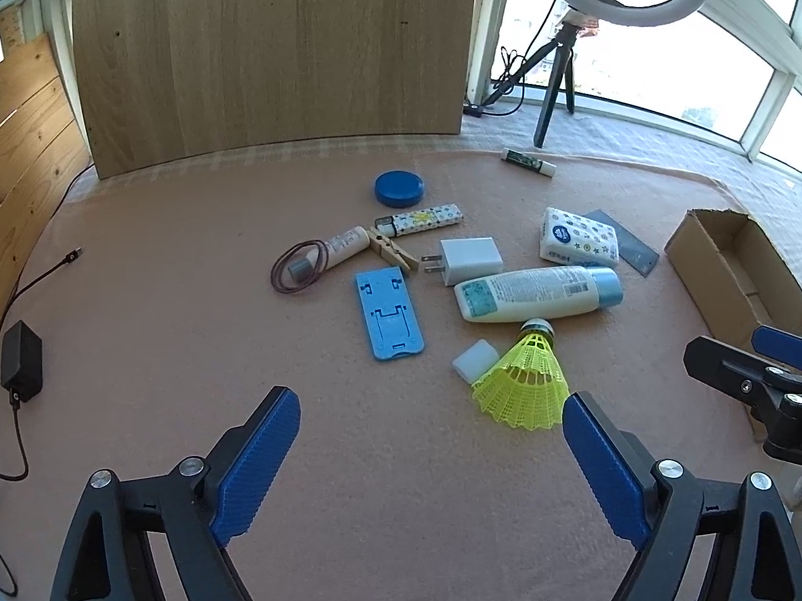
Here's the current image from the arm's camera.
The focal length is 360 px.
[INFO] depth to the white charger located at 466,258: 29.0 cm
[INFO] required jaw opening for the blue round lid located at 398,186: 5.0 cm
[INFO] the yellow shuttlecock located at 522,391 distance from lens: 21.6 cm
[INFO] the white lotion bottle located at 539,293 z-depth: 27.0 cm
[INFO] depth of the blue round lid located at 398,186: 35.4 cm
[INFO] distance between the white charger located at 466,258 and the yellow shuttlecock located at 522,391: 11.9 cm
